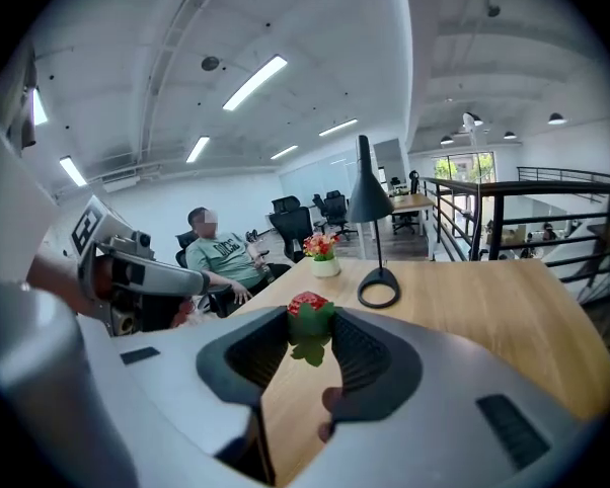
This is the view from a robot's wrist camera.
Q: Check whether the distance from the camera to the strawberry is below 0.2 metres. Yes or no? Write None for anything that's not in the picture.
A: yes
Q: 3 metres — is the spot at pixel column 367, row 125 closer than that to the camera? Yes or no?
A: no
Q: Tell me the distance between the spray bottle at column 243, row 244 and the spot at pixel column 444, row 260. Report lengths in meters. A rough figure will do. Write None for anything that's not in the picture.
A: None
